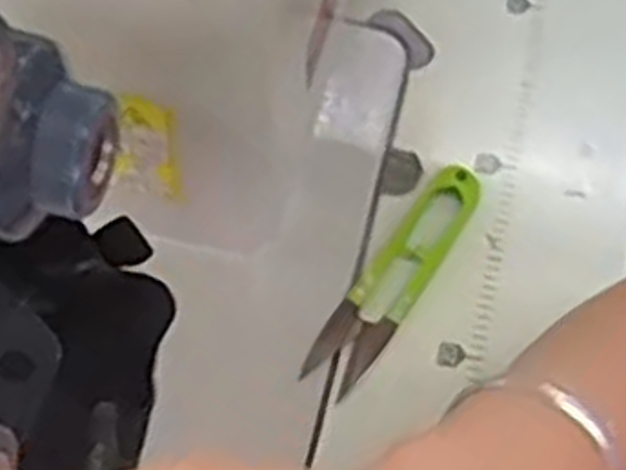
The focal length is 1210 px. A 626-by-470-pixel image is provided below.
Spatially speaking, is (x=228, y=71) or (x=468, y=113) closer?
(x=228, y=71)

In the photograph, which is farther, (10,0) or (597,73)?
(597,73)

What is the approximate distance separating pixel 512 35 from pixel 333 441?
228mm

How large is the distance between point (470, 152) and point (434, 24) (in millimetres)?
76

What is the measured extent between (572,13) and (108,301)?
0.318 metres

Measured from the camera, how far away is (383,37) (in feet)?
1.951

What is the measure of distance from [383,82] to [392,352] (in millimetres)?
149

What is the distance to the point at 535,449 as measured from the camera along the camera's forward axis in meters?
0.332

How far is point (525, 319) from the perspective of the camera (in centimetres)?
50.0

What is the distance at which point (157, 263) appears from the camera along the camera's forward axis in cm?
50.9

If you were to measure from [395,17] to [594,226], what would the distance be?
0.493ft

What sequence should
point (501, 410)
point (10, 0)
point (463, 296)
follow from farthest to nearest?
1. point (463, 296)
2. point (10, 0)
3. point (501, 410)

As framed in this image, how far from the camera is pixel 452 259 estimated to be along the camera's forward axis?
520 mm

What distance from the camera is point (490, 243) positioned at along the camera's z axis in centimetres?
52.4

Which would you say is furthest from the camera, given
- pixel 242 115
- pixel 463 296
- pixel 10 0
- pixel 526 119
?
pixel 526 119

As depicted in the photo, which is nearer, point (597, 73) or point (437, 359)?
point (437, 359)

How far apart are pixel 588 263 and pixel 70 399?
23.7 centimetres

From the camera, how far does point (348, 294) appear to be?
0.512 m

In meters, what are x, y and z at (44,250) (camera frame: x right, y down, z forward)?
(-0.082, 0.005, 0.375)

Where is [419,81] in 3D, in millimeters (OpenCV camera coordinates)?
(51, -73, 578)

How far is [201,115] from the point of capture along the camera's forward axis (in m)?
0.450

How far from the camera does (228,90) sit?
1.442 ft

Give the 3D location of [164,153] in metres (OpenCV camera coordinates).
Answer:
(-0.057, -0.031, 0.471)
